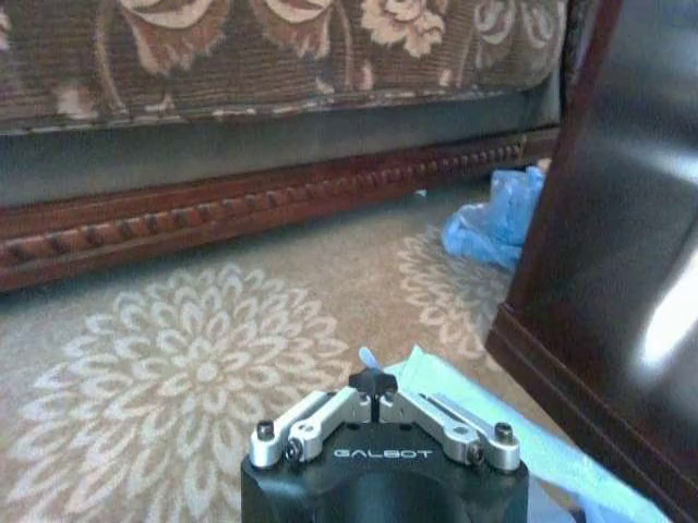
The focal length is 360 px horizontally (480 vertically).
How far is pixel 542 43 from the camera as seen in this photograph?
834 mm

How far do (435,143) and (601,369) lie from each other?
0.545 m

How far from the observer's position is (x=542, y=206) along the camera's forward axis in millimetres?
541

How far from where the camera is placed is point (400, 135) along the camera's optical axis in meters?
0.806

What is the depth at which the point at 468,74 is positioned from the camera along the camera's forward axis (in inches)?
28.38

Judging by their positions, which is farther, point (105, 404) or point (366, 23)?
point (366, 23)

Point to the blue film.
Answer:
(491, 418)

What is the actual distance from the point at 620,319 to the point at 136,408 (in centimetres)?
66.1

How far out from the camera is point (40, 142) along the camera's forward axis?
44.5 centimetres

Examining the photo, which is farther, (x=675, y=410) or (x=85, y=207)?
(x=85, y=207)

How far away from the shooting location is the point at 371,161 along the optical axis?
2.568 feet

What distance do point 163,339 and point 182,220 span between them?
0.148 m

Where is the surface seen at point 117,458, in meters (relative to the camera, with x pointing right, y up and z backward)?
(-0.293, -0.179, -0.436)

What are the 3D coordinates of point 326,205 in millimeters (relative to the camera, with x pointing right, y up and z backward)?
(-57, 94, -736)

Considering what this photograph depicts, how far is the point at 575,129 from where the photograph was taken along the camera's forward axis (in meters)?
0.486

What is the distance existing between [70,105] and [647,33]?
660 mm

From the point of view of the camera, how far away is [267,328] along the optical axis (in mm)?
614
